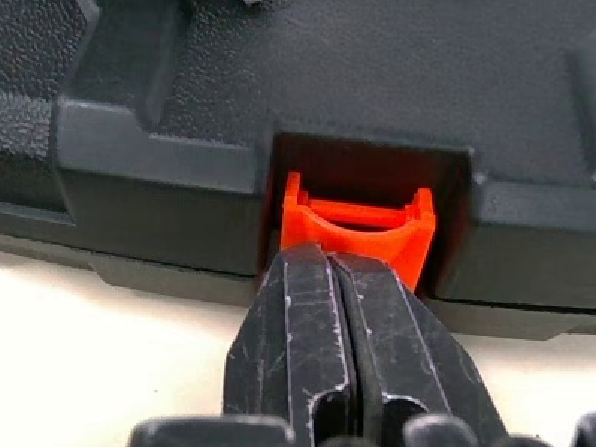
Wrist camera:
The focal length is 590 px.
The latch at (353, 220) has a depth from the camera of 100mm.
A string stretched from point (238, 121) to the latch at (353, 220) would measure 26mm.
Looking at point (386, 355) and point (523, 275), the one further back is point (523, 275).
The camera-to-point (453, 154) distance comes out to 102mm.
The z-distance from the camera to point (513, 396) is 139mm.
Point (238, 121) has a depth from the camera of 103mm.
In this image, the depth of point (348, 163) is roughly 104mm.
